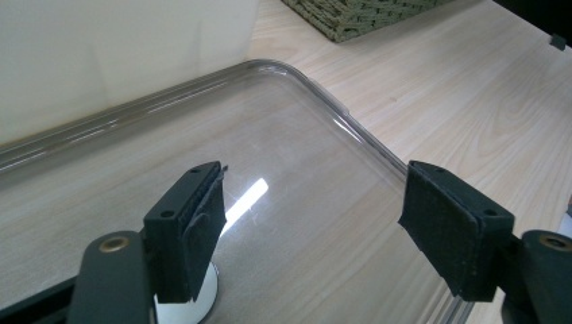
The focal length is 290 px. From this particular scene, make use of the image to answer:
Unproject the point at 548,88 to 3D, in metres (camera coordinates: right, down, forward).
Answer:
(0.306, -0.086, 0.340)

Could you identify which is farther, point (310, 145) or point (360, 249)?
point (310, 145)

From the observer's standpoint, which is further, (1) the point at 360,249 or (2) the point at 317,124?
(2) the point at 317,124

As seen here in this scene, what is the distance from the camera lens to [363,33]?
29.7 cm

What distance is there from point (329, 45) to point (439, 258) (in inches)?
9.19

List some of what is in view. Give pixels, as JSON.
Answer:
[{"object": "clear tray", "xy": [351, 128]}]

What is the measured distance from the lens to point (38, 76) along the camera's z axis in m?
0.128

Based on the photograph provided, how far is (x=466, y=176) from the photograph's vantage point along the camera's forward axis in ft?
0.715

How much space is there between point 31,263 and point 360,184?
169 millimetres

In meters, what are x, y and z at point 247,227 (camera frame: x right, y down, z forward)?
(-0.020, 0.034, 0.152)

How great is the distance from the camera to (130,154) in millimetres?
158

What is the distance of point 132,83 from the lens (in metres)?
0.164

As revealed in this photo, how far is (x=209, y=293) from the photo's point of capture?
0.423 feet

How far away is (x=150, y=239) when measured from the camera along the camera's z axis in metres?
0.067

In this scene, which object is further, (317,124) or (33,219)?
(317,124)

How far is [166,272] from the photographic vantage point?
68mm

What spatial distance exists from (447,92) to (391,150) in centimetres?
11.5

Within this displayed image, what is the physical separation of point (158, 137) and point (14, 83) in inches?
2.53
